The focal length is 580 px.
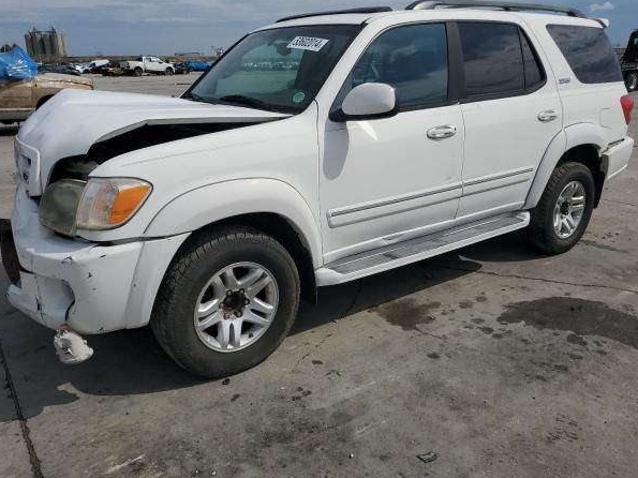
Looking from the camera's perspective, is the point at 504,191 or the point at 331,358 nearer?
the point at 331,358

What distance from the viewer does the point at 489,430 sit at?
8.83 feet

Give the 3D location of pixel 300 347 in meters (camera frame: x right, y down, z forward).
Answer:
(-0.11, 0.64, 3.45)

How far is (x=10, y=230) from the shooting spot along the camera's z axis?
316cm

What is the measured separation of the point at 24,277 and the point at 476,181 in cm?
283

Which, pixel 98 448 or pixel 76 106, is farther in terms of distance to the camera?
pixel 76 106

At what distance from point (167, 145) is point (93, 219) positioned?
0.48 metres

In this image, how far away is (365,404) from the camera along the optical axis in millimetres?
2886

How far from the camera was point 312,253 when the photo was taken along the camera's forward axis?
326 cm

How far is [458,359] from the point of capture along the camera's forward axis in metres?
3.30

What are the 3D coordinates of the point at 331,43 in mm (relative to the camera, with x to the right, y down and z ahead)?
(76, -1159, 3469)

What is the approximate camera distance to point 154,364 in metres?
3.27

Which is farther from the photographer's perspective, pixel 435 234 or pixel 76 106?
pixel 435 234

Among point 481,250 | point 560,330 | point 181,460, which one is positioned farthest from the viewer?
point 481,250

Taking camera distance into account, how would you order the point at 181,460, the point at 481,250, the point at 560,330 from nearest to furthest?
the point at 181,460 → the point at 560,330 → the point at 481,250

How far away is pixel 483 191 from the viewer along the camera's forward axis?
13.4 feet

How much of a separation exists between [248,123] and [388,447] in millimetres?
1721

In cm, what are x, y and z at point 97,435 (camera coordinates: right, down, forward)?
(-102, 90, 266)

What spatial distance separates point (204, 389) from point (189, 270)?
68cm

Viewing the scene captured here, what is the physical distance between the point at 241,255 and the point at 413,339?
4.12 ft

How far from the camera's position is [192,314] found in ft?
9.34

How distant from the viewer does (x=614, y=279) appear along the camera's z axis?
14.7 ft

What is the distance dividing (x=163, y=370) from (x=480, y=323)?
1.98m
